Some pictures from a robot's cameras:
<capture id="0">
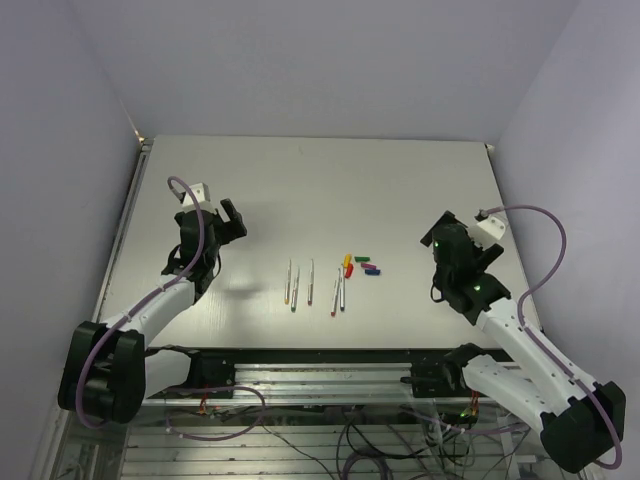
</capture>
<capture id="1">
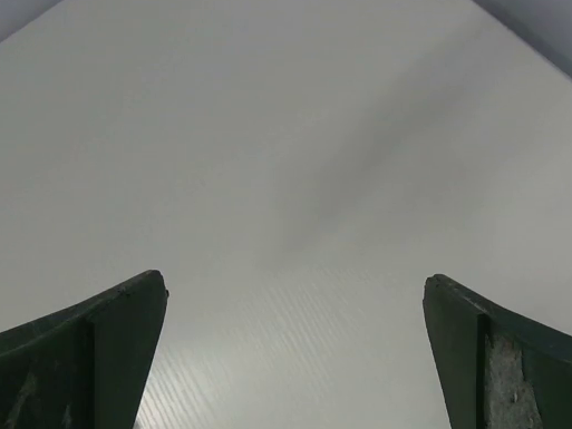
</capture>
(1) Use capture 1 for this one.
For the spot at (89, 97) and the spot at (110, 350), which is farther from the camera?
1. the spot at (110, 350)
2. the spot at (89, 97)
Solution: 2
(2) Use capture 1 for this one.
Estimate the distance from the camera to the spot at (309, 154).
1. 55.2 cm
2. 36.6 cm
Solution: 2
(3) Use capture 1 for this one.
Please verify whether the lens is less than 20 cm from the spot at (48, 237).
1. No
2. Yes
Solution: 1
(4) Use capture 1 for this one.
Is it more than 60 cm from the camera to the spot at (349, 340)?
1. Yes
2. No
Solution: 2
